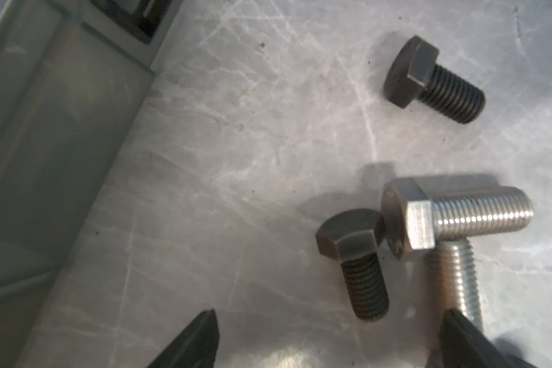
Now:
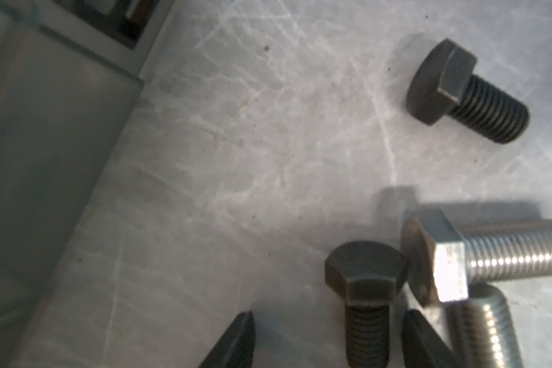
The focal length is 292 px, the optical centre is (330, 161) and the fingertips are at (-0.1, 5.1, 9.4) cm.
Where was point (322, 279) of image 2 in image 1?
[314, 244]
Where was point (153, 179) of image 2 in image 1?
[163, 160]
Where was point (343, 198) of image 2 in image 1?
[331, 174]
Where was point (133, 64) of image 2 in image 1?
[147, 58]
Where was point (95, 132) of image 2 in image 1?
[114, 116]
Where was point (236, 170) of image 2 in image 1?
[237, 151]
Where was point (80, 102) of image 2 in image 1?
[105, 89]
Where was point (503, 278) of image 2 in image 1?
[465, 234]
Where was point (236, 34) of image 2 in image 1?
[236, 32]
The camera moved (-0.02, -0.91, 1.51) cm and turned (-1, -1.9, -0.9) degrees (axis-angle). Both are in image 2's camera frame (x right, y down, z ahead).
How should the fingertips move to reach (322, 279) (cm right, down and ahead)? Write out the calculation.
In image 1: (314, 244)
Lens distortion: small
With the camera's turn undone = (314, 244) rotated by (1, 1.9, 0.9) degrees = (322, 238)
Parallax in y = 238 - 279 = -41 px
Pixels from centre = 238 - 161 = 77 px
Depth = (focal length × move down - pixels from centre × move ahead) / parallax = (292 × (-0.91) - 77 × 1.51) / (-41) = (-265.72 - 116.27) / (-41) = -381.99 / (-41) = 9.3 cm
Right of the camera ≈ -0.3 cm
Down from the camera ≈ 3.5 cm
Offset = (right, down, depth) - fingertips = (-0.3, 3.5, 9.3) - (-0.1, 5.1, 9.4) = (-0.2, -1.6, -0.1) cm
Between the fingers? maybe
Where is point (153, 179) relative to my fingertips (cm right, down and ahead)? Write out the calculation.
In image 1: (163, 160)
Lens distortion: small
With the camera's turn undone = (163, 160) rotated by (1, 1.9, 0.9) degrees = (176, 152)
Parallax in y = 152 - 179 = -27 px
Pixels from centre = 152 - 161 = -9 px
Depth = (focal length × move down - pixels from centre × move ahead) / parallax = (292 × (-0.91) - (-9) × 1.51) / (-27) = (-265.72 - (-13.59)) / (-27) = -252.13 / (-27) = 9.3 cm
Right of the camera = (x - centre x) × depth / focal length = (153 - 330) × 9.3 / 292 = -5.6 cm
Down from the camera = (y - centre y) × depth / focal length = (179 - 161) × 9.3 / 292 = 0.6 cm
Offset = (right, down, depth) - fingertips = (-5.6, 0.6, 9.3) - (-0.1, 5.1, 9.4) = (-5.5, -4.5, -0.1) cm
Between the fingers? no
